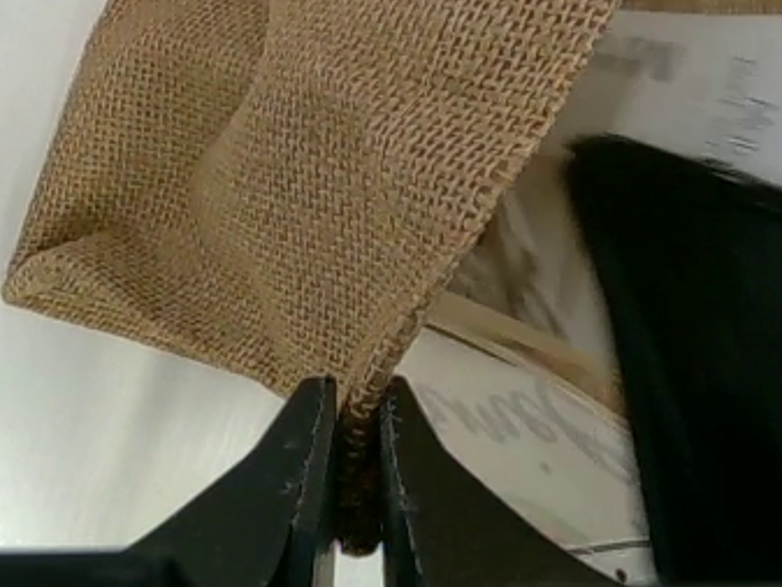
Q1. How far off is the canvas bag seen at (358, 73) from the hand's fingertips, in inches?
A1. 2.1 inches

